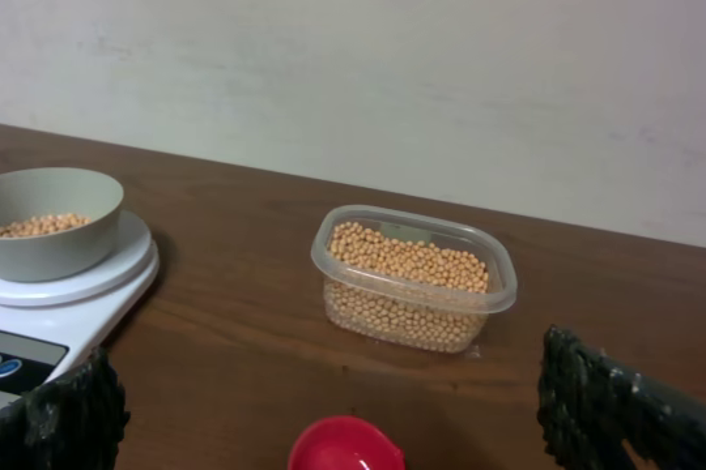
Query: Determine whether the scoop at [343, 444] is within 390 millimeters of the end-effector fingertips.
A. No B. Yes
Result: B. Yes
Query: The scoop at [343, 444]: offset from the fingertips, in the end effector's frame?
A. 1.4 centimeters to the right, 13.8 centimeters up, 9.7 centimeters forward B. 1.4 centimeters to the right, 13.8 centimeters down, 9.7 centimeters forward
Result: B. 1.4 centimeters to the right, 13.8 centimeters down, 9.7 centimeters forward
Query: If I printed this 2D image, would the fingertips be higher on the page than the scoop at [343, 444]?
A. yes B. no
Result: A. yes
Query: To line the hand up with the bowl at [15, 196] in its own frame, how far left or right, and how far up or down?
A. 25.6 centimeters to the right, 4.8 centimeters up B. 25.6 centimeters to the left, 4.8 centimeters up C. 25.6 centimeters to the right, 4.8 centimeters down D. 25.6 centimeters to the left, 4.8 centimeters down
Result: D. 25.6 centimeters to the left, 4.8 centimeters down
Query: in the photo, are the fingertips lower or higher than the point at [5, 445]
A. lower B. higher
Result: B. higher
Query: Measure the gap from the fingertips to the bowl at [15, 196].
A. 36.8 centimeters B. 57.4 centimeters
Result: A. 36.8 centimeters
